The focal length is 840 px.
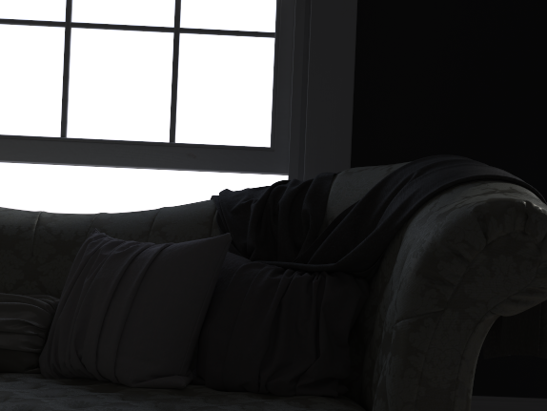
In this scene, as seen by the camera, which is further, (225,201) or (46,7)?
(46,7)

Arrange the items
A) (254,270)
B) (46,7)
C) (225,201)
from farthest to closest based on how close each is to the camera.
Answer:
(46,7)
(225,201)
(254,270)

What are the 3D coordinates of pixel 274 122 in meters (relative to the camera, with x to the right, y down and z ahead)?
(0.01, -0.33, 3.40)

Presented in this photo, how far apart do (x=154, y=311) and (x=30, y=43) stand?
1633 millimetres

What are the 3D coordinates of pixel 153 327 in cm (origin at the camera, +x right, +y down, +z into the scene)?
(-32, 33, 228)

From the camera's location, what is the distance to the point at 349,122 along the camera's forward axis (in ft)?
10.8

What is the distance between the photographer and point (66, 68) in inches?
136

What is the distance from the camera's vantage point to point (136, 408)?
190 centimetres

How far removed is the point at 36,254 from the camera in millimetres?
2757

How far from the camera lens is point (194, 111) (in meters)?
3.44

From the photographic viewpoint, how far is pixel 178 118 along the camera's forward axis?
3.44 m

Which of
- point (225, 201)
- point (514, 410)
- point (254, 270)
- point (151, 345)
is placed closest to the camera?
point (151, 345)

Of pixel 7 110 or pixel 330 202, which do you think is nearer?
pixel 330 202

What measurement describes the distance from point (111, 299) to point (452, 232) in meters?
1.05

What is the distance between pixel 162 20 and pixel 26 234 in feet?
3.69

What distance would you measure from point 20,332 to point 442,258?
1363 millimetres

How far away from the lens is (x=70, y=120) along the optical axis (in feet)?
11.3

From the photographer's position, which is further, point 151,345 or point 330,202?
point 330,202

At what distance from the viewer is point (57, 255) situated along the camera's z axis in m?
2.75

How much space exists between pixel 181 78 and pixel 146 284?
4.34ft

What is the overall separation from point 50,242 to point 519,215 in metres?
1.63

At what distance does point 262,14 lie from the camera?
3464 mm

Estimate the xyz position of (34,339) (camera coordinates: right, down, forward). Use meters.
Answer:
(-0.70, 0.40, 2.52)
